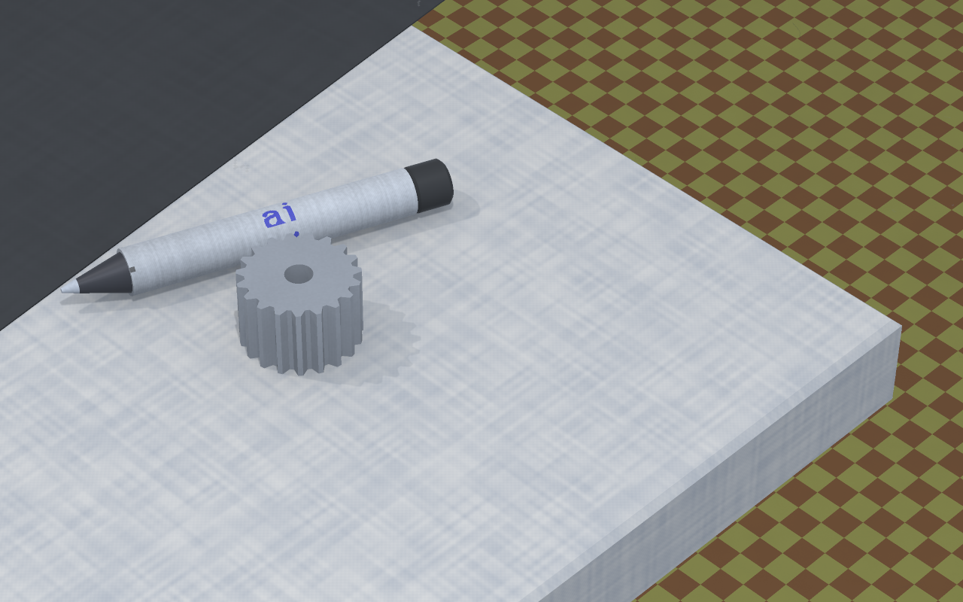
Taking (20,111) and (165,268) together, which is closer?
(165,268)

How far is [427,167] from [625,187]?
0.054 meters

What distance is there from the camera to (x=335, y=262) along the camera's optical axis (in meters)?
0.755

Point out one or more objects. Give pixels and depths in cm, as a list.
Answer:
- gear (299, 303): 74.4 cm

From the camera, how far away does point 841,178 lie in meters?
2.018

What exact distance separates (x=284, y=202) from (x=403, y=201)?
0.031m

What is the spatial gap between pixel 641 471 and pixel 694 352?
44 mm

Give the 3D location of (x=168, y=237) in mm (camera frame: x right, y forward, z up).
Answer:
(-79, 773, 16)

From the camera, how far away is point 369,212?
0.787m

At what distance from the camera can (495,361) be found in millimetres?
758

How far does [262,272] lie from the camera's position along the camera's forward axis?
29.61 inches

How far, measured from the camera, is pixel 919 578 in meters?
1.754

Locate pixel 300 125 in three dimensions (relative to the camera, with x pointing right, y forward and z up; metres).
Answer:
(-0.049, 0.826, 0.047)

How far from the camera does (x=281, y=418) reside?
2.437ft

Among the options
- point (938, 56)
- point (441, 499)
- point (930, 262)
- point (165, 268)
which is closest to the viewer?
point (441, 499)

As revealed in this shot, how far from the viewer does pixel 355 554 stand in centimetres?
70.9

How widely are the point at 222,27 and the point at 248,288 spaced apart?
0.132 m

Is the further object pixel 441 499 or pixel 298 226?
pixel 298 226
